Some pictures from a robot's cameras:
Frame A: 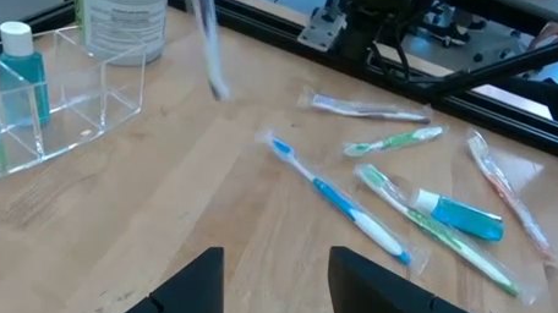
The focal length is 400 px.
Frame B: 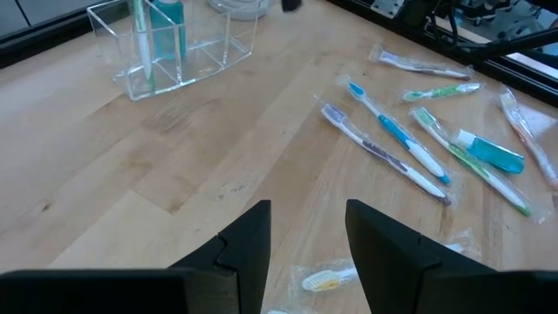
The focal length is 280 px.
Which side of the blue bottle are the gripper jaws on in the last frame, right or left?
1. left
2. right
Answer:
1. left
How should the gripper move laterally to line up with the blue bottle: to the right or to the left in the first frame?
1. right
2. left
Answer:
2. left
